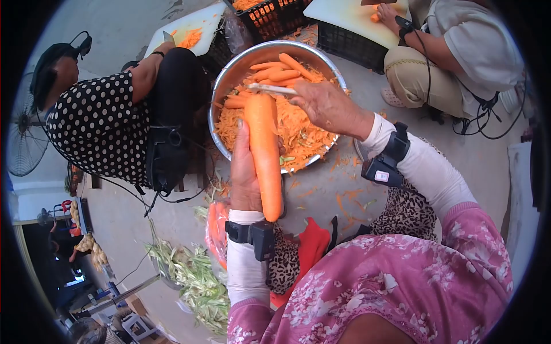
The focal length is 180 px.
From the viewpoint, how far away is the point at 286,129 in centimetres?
57.2

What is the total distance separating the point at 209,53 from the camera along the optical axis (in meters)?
0.683

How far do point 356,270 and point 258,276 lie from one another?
178 millimetres

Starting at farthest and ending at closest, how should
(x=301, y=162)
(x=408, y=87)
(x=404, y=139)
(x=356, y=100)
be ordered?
(x=356, y=100)
(x=301, y=162)
(x=408, y=87)
(x=404, y=139)

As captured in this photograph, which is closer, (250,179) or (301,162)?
(250,179)

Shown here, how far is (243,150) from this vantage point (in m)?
0.264

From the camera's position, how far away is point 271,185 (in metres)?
0.268

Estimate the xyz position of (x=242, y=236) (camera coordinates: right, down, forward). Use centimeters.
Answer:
(-5.8, 11.7, 27.9)

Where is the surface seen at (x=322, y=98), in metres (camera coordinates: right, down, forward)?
(0.066, -0.099, 0.233)

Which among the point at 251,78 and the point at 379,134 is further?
the point at 251,78

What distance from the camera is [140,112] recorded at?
0.415m

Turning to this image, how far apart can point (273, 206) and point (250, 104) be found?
166 mm

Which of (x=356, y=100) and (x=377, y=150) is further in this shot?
(x=356, y=100)

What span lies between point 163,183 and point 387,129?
64.9 centimetres

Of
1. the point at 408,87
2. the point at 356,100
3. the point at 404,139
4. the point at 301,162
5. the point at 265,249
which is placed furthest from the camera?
the point at 356,100

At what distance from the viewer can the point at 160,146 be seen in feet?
1.596

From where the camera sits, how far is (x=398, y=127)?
0.714ft

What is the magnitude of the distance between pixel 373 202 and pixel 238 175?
0.637m

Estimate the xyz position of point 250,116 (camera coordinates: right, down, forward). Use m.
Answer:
(-0.042, -0.081, 0.270)

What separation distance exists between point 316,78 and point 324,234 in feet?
1.982

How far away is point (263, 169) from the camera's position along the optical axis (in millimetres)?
267

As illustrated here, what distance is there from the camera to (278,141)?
0.954 feet

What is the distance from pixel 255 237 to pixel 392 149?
9.76 inches
